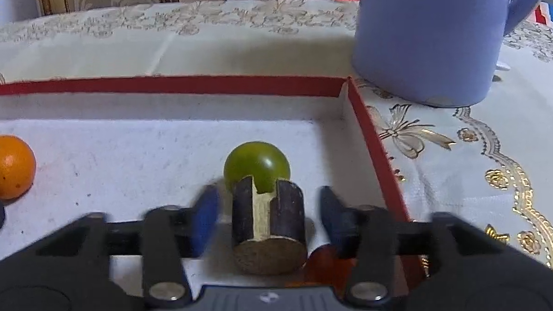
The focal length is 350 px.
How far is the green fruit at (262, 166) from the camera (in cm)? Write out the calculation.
Physical size ≈ 3.3 cm
Edge pixels: (224, 164), (289, 169)
Size in the image = sqrt((289 - 224)^2 + (169 - 164)^2) = 65 px
Depth = focal length * physical size / size in the image = 350 * 3.3 / 65 = 17.8 cm
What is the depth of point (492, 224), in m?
0.160
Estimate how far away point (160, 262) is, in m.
0.067
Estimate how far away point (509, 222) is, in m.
0.159
